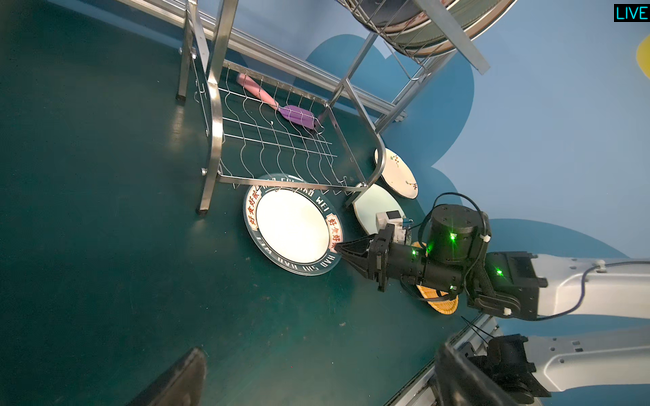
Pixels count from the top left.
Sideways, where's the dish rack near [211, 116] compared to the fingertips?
Should be 11.5cm to the left.
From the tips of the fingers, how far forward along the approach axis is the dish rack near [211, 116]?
20.8cm in the pointing direction.
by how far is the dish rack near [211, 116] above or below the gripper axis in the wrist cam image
It's 7.5cm up.
